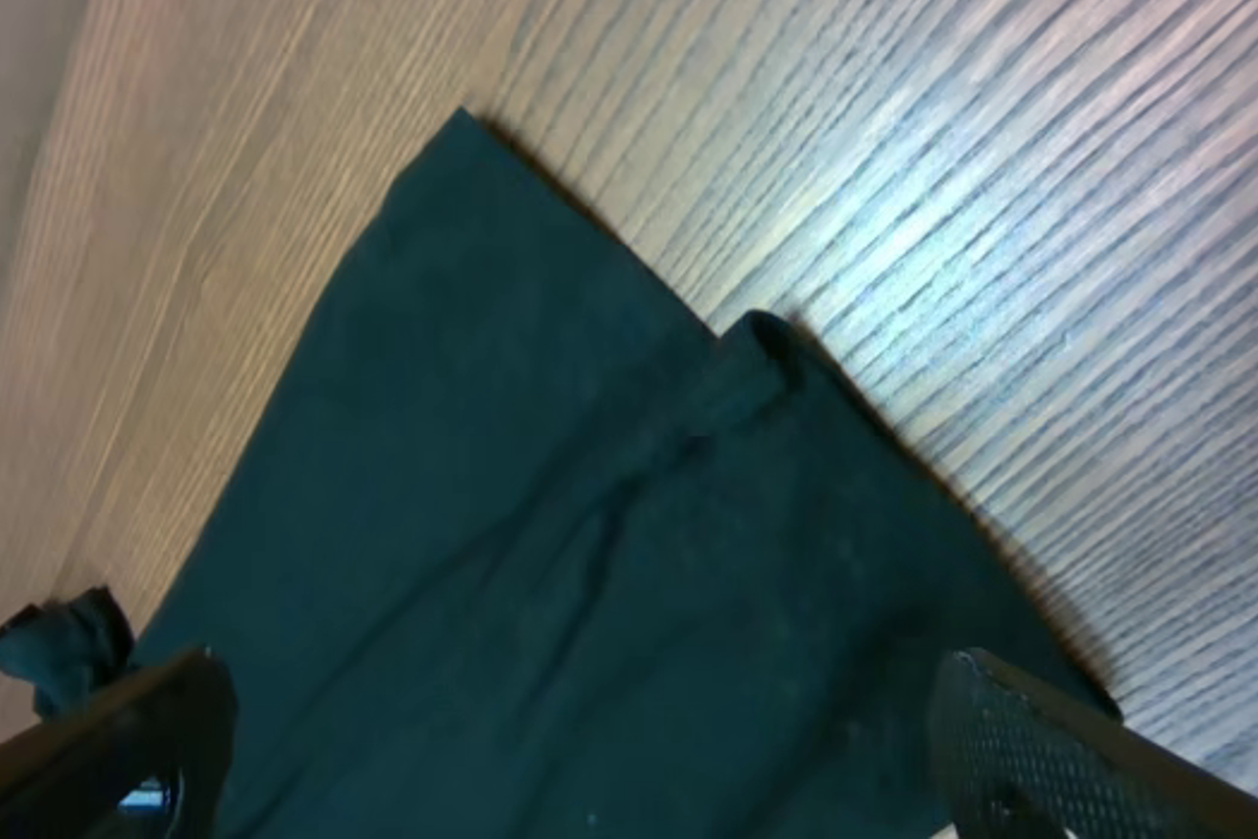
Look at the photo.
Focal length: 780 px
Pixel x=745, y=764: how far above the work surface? 0.000 m
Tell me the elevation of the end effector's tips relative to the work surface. 0.145 m
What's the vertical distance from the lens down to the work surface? 0.221 m
